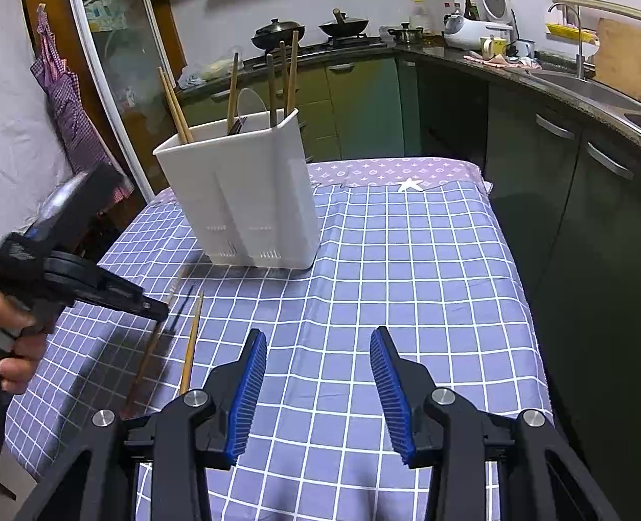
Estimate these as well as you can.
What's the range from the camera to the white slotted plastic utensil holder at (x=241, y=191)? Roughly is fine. The white slotted plastic utensil holder at (x=241, y=191) lies at roughly 277 mm from the camera.
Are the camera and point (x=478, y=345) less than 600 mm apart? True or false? true
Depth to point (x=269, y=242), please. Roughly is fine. Point (x=269, y=242) appears at a camera distance of 318 mm.
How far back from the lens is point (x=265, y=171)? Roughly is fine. From the lens, point (x=265, y=171) is about 256 mm away.
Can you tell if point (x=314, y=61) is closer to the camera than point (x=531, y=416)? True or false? false
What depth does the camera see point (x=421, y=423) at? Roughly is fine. The depth at point (x=421, y=423) is 68 mm.
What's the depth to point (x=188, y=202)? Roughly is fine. Measured from the camera, point (x=188, y=202) is 304 mm away.
